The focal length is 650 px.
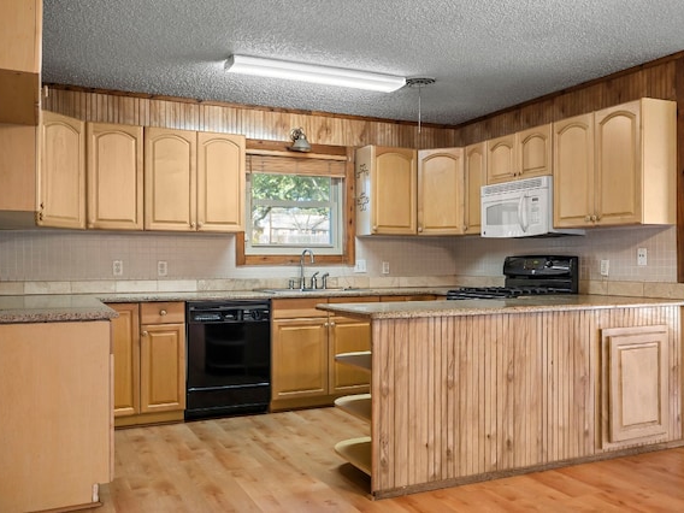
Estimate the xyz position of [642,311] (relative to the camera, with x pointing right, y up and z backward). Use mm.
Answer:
(1765, -322, -3776)

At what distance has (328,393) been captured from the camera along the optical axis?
4.97 meters

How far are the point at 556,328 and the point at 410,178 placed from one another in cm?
238

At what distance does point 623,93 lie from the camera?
171 inches

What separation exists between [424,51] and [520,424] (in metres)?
2.27

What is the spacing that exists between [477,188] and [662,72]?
1.64 meters

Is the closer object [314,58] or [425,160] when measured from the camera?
[314,58]

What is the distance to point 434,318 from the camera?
3195 millimetres

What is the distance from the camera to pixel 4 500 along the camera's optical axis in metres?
2.77

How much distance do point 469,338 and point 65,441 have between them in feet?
6.42

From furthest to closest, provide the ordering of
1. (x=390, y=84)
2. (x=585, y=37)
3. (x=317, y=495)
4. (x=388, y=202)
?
1. (x=388, y=202)
2. (x=390, y=84)
3. (x=585, y=37)
4. (x=317, y=495)

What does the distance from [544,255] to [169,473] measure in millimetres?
3119

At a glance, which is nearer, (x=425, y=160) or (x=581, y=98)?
(x=581, y=98)

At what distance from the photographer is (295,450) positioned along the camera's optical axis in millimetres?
3840

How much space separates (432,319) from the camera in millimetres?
3192

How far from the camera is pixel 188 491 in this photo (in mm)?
3159

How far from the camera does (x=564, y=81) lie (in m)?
4.58

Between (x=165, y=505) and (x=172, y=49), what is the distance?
262cm

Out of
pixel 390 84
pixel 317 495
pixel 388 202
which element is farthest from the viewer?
pixel 388 202

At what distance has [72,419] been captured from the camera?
9.50 ft

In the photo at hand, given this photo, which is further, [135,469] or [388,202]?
[388,202]

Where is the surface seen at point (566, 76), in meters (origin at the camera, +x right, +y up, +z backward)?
(1.56, 1.25, -4.47)

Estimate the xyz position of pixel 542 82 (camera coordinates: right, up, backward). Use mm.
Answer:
(1439, 1249, -4622)
